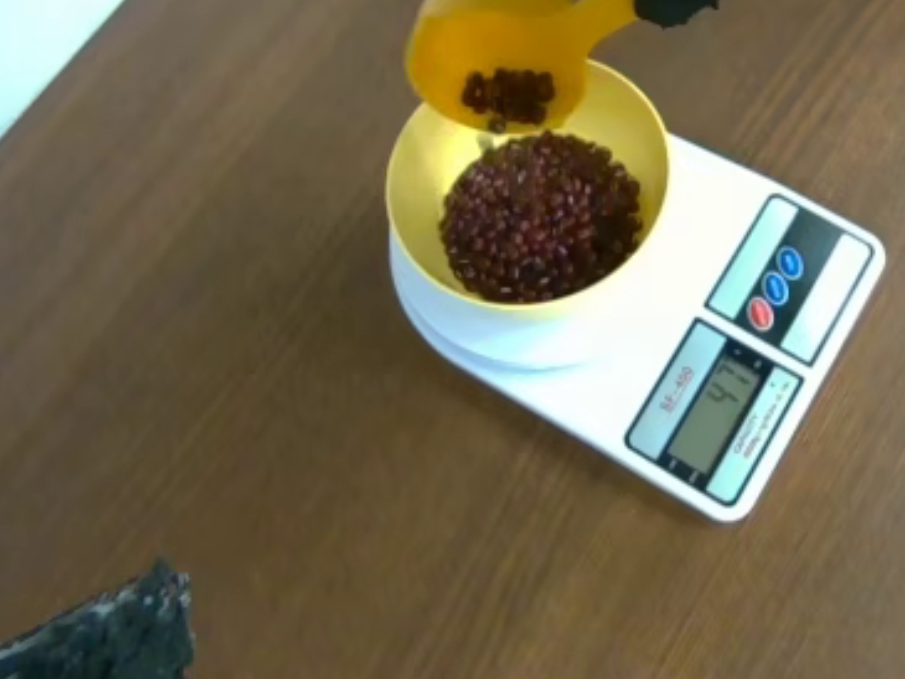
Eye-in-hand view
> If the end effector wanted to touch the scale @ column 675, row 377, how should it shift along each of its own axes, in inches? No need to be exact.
2 in to the right / 4 in down / 10 in forward
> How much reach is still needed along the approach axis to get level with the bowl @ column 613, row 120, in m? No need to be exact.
0.29 m
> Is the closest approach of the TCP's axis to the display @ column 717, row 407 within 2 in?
No
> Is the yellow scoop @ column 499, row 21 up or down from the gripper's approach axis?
Up
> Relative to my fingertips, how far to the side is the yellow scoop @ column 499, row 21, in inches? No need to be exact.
1 in to the left
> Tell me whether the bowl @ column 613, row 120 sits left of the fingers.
No
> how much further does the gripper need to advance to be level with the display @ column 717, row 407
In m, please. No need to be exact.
0.24 m
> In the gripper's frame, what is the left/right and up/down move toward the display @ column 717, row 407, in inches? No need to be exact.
3 in to the right / 4 in down
